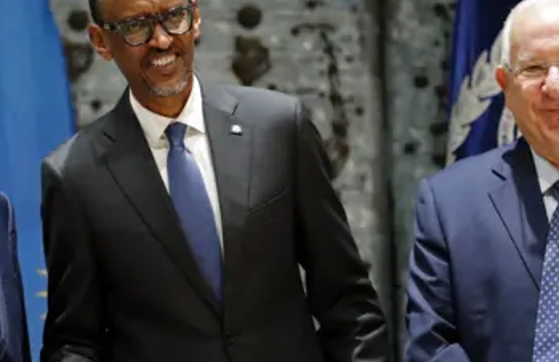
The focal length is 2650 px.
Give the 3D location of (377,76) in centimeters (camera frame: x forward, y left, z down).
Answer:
(775, -29, -31)

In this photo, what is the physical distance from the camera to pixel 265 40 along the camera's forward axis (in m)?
7.70

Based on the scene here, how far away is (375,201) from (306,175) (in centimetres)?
290

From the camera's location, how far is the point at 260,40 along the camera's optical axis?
770 cm

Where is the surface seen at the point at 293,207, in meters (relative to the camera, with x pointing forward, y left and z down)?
(4.90, -0.03, 0.05)

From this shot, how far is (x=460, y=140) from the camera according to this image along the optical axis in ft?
23.2

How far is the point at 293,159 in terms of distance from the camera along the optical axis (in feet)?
16.1

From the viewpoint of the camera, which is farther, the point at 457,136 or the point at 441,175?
the point at 457,136

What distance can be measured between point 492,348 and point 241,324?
453 millimetres

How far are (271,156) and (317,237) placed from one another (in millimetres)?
173

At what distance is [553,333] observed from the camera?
4521mm

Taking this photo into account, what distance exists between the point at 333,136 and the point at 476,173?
2.85m

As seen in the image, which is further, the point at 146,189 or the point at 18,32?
the point at 18,32

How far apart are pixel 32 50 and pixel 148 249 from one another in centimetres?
258

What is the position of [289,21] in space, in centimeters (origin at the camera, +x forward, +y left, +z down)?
(769, -3, -46)

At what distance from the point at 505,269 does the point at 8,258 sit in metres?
0.89

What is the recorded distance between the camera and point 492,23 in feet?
23.0

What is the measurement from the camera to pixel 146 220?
187 inches

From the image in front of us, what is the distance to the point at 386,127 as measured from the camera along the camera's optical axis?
305 inches

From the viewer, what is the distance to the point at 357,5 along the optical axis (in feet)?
25.3

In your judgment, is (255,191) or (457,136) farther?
(457,136)
